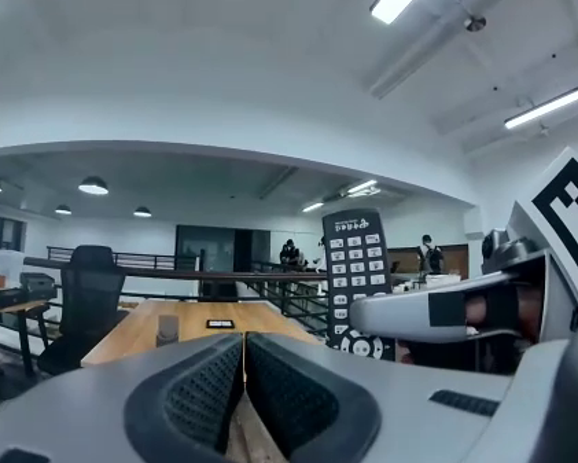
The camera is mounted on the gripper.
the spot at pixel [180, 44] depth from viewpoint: 1.9 meters.
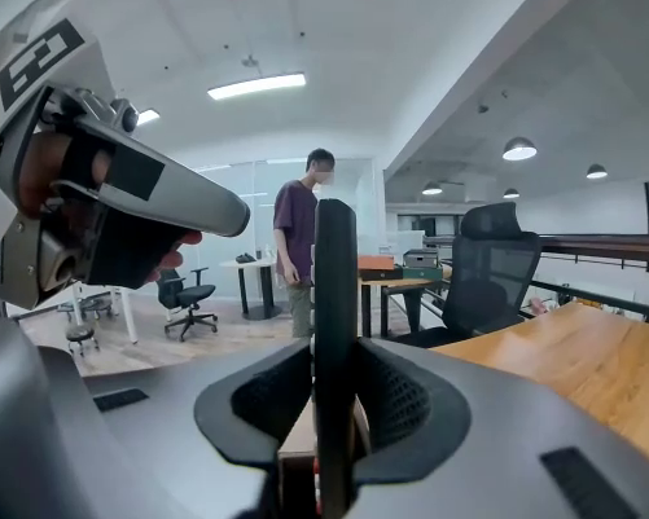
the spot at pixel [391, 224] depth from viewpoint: 5.0 meters.
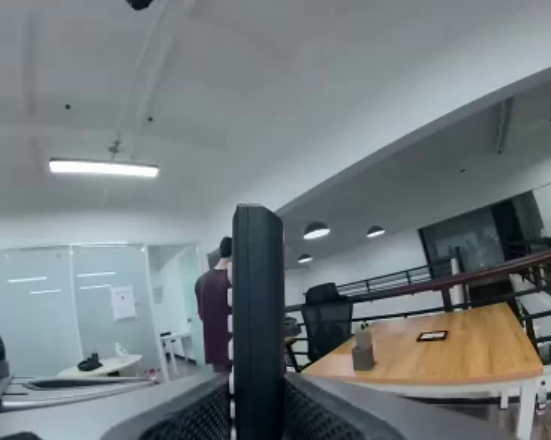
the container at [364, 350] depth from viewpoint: 1.0 meters.
